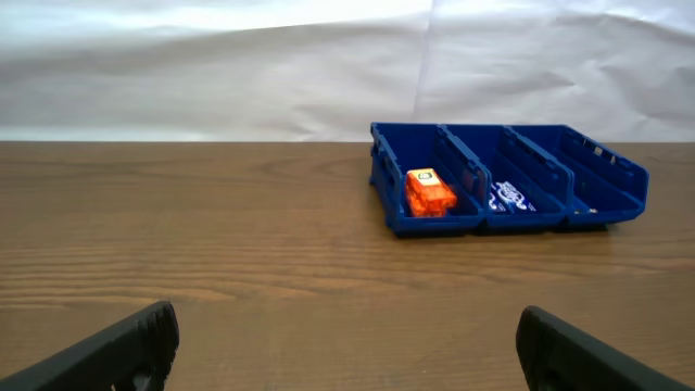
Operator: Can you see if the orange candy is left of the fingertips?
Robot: No
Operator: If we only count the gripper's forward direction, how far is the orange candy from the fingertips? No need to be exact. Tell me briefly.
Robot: Approx. 29 cm.
